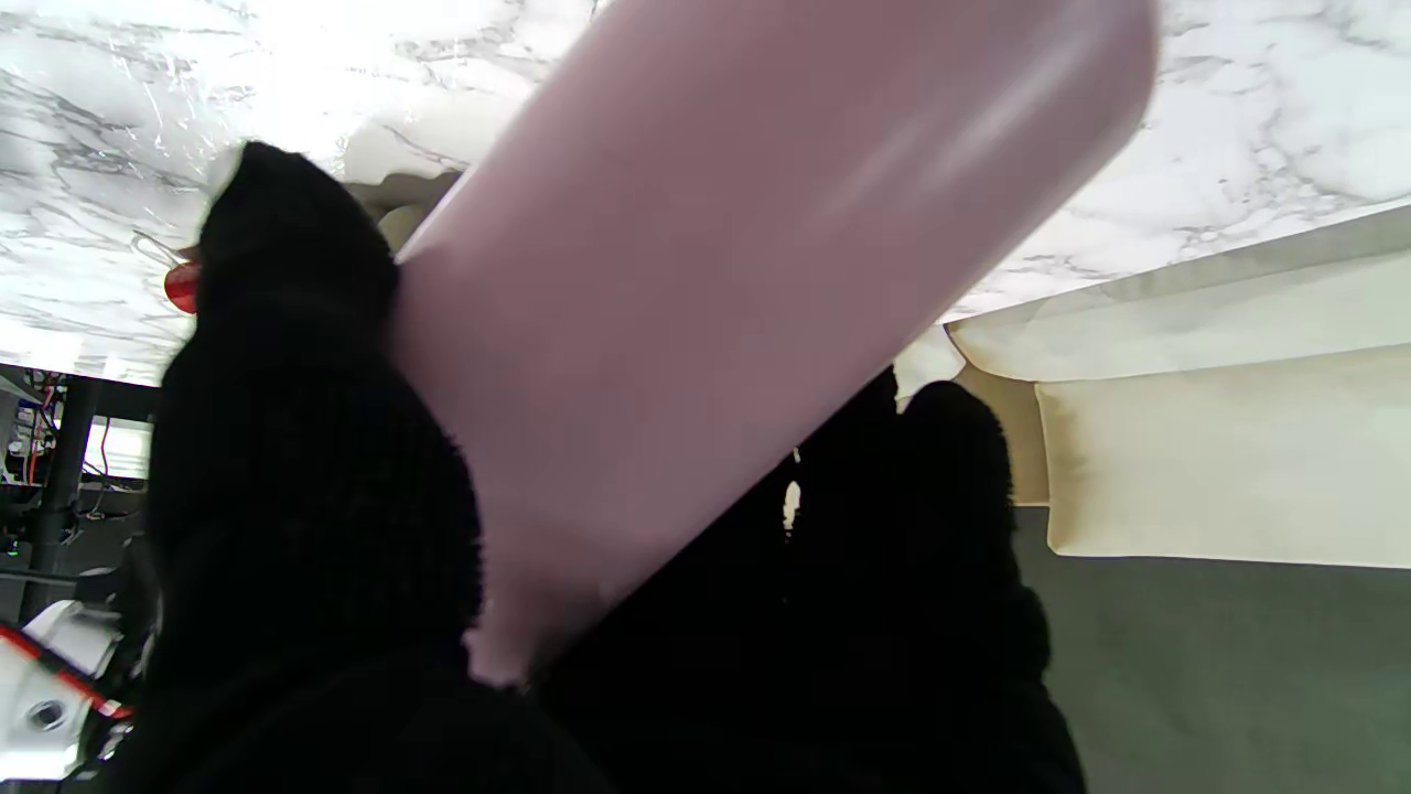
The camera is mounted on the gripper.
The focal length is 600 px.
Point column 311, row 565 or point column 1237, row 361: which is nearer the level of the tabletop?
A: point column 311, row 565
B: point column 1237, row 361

B

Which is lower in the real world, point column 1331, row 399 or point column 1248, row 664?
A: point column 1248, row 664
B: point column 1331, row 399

B

